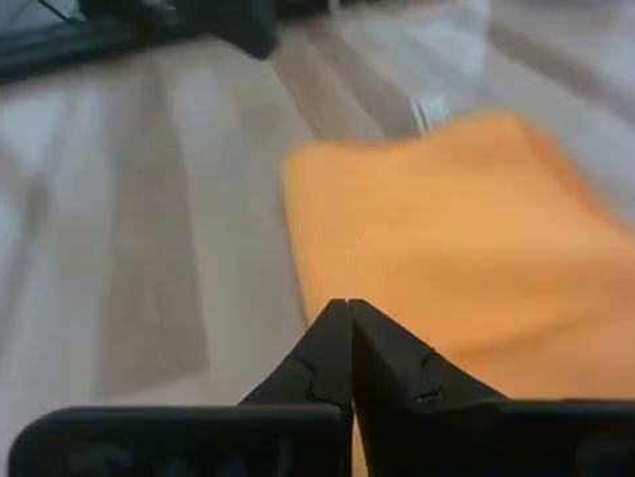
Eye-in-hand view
In camera coordinates, the surface at column 123, row 198 has a depth of 26.4 cm.
Seen from the camera, the surface at column 459, row 151 lies at a depth of 25.6 cm.
Between the surface at column 498, row 182 and the surface at column 617, row 131, the distance is 8.8 cm.
Along the camera's viewing axis, the surface at column 627, row 36 is 34.9 cm out.
The camera sees the surface at column 498, row 182 at a depth of 23.5 cm.
